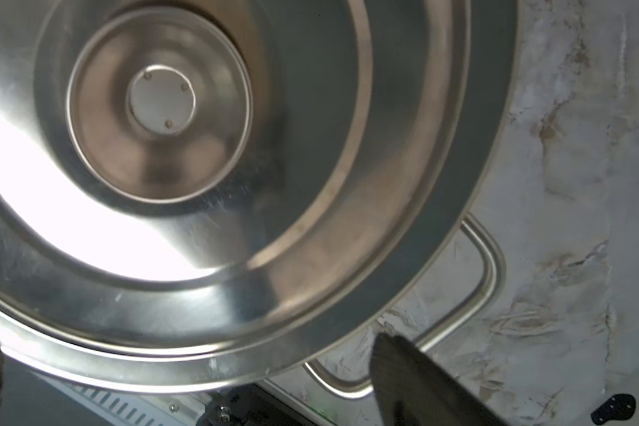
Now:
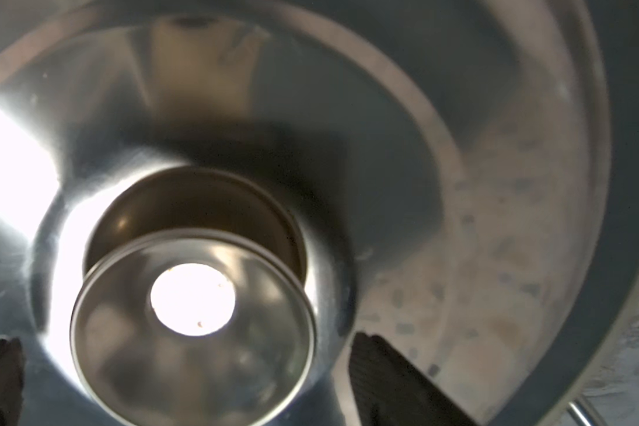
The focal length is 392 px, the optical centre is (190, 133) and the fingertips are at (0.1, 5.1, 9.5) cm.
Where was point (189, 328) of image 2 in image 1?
[159, 126]
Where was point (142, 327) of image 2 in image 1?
[122, 120]
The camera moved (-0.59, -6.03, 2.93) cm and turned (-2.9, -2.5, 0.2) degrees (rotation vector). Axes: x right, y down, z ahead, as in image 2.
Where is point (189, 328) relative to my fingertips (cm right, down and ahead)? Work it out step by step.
In image 1: (159, 126)
Lens distortion: small
Without the rotation = (159, 126) rotated by (2.9, 2.5, -0.2) degrees = (176, 106)
Parallax in y = 106 - 328 = -222 px
Pixels from centre = 106 - 133 = -27 px
Depth = (focal length · move down - pixels from centre · move ahead) / parallax = (392 · (-6.03) - (-27) · 2.93) / (-222) = (-2363.76 - (-79.11)) / (-222) = -2284.65 / (-222) = 10.3 cm
Right of the camera ≈ 0.0 cm
Down from the camera ≈ 4.8 cm
Offset = (right, down, depth) - fingertips = (0.0, 4.8, 10.3) - (0.1, 5.1, 9.5) = (-0.1, -0.3, 0.8) cm
Between the fingers? maybe
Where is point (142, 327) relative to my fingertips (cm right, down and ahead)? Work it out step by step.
In image 1: (122, 120)
Lens distortion: small
Without the rotation = (122, 120) rotated by (2.9, 2.5, -0.2) degrees = (139, 100)
Parallax in y = 100 - 327 = -227 px
Pixels from centre = 100 - 133 = -33 px
Depth = (focal length · move down - pixels from centre · move ahead) / parallax = (392 · (-6.03) - (-33) · 2.93) / (-227) = (-2363.76 - (-96.69)) / (-227) = -2267.07 / (-227) = 10.0 cm
Right of the camera ≈ -1.2 cm
Down from the camera ≈ 4.6 cm
Offset = (right, down, depth) - fingertips = (-1.2, 4.6, 10.0) - (0.1, 5.1, 9.5) = (-1.3, -0.5, 0.5) cm
Between the fingers? maybe
